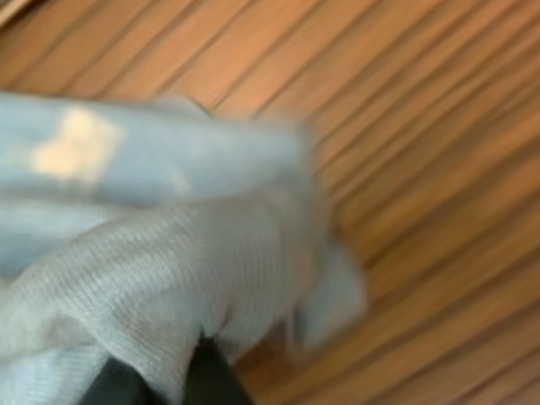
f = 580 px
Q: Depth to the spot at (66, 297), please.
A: 10.8 centimeters
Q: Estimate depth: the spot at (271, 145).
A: 14.1 centimeters
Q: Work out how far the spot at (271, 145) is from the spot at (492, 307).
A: 6.0 centimeters
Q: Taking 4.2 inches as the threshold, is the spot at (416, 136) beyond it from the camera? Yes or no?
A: Yes
